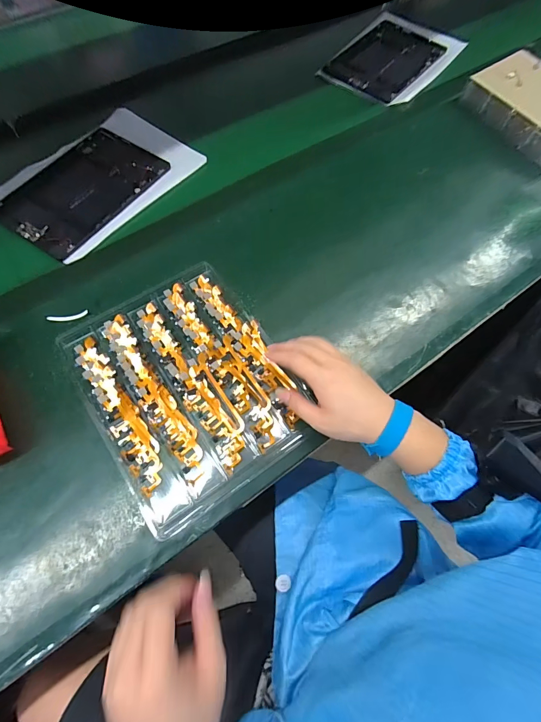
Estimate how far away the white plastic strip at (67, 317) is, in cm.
43.4
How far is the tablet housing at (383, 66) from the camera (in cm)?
71.7
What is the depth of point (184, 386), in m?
0.405
